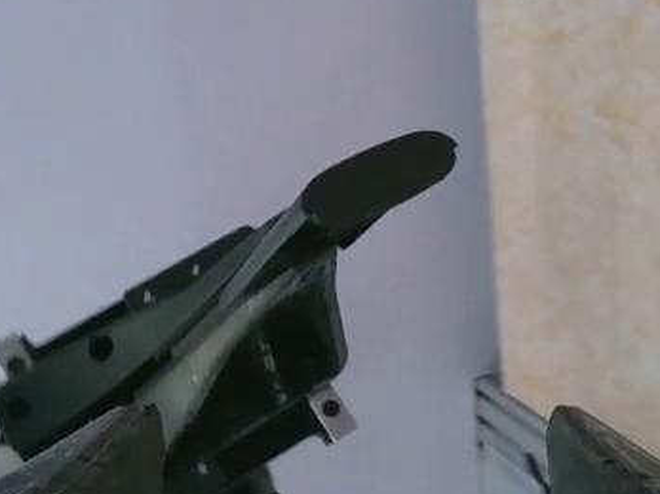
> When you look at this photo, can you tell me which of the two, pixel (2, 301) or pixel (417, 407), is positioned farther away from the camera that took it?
pixel (417, 407)
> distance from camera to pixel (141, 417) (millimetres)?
132
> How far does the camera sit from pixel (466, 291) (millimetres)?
845
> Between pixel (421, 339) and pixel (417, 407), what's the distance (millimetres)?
74
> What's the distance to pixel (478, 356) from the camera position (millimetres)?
864
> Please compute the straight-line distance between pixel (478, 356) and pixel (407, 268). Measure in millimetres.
130
